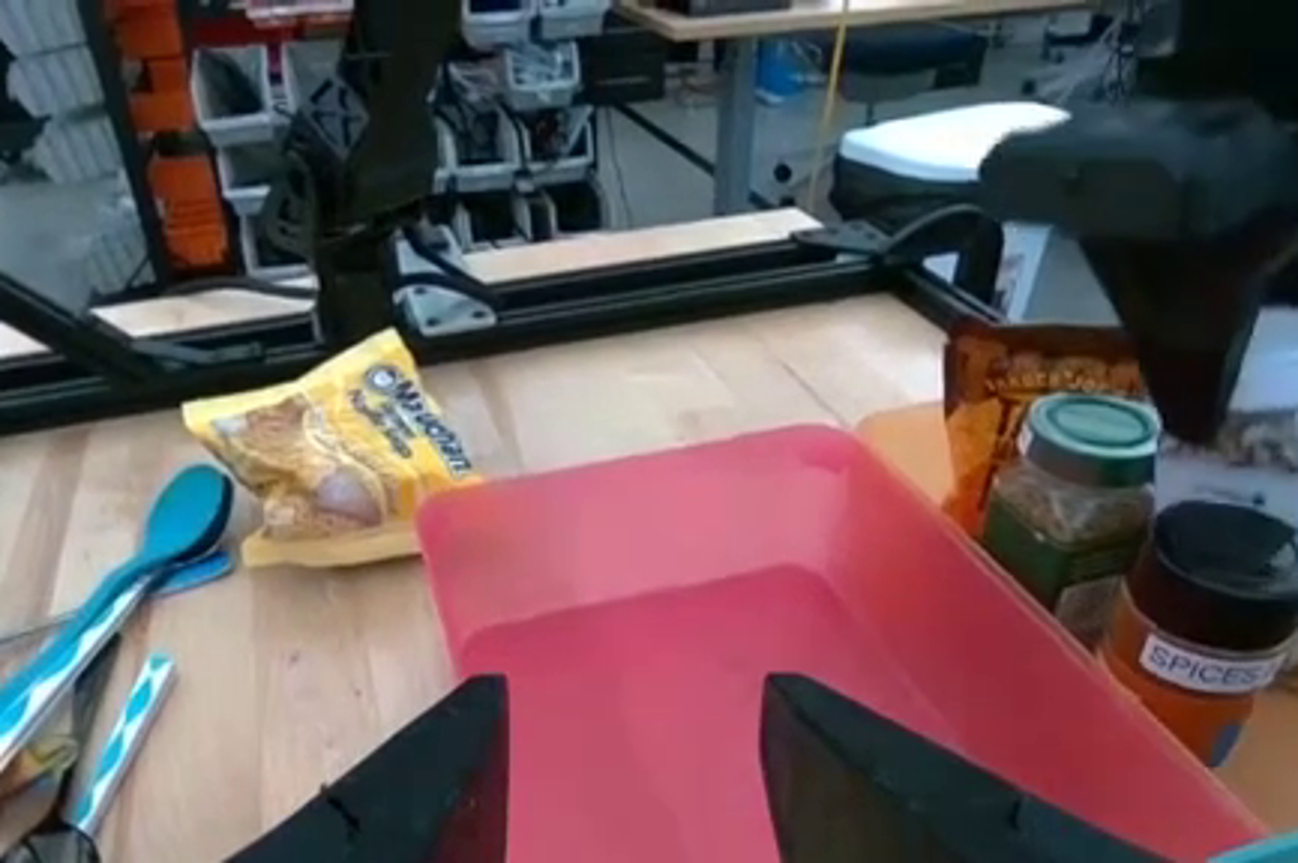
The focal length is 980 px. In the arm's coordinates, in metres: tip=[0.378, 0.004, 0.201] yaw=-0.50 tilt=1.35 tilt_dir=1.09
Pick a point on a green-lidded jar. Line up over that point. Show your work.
Green-lidded jar: pixel (1074, 450)
Going straight down, the gripper lands: below the image
Gap right in the image ≈ 0.156 m
Gap up in the image ≈ 0.200 m
Image right, in the arm's axes = (cos(yaw), sin(yaw)) = (cos(-0.50), sin(-0.50)) = (0.878, -0.479)
Image up, in the arm's axes = (-sin(yaw), cos(yaw)) = (0.479, 0.878)
Move = gap right × image right + gap up × image up = 0.156 × (0.878, -0.479) + 0.200 × (0.479, 0.878) = (0.233, 0.101) m
Goal = tip + move = (0.378, 0.004) + (0.233, 0.101) = (0.611, 0.105) m
Distance to move = √(0.233² + 0.101²) = 0.254 m
Lined up to begin with (within 0.02 m)? 0.254 ≥ 0.02, so no
